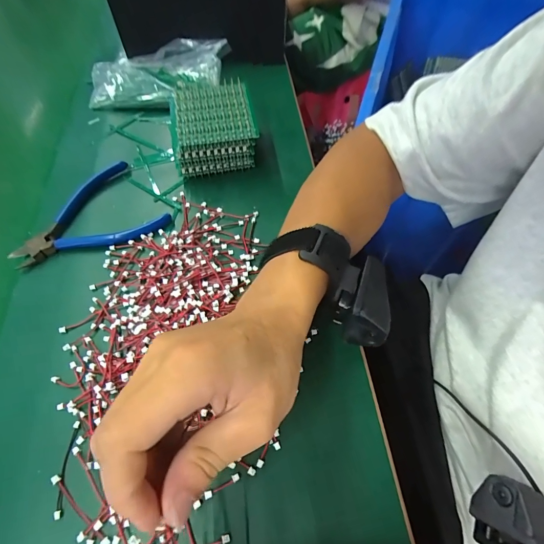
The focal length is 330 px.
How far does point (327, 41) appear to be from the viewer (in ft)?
2.98

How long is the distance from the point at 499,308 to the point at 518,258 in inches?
2.27

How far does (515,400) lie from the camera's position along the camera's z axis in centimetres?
30.6

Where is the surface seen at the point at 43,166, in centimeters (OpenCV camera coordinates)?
(-85.5, -39.2, 121.7)

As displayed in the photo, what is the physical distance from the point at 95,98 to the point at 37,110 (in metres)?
0.88

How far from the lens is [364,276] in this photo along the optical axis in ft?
0.80

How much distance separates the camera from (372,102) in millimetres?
511

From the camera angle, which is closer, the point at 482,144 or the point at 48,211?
the point at 482,144

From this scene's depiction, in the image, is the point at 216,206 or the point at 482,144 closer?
the point at 482,144

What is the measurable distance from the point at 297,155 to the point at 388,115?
122 mm

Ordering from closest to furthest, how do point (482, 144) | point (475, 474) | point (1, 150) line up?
1. point (482, 144)
2. point (475, 474)
3. point (1, 150)

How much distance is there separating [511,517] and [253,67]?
54.4 centimetres

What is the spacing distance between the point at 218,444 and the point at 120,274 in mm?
207

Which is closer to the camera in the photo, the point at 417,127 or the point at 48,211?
the point at 417,127

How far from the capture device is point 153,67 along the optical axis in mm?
492

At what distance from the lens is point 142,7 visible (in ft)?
1.49

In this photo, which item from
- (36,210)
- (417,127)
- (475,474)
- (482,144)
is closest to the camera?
(482,144)

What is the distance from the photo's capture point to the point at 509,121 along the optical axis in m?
0.23

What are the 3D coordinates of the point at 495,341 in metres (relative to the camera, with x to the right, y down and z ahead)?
(0.221, 0.069, 0.326)

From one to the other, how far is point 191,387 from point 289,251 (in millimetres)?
116

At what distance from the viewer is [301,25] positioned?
86.9 centimetres

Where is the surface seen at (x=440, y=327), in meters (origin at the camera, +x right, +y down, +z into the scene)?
(0.205, 0.068, 0.400)

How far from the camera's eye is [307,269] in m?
0.21
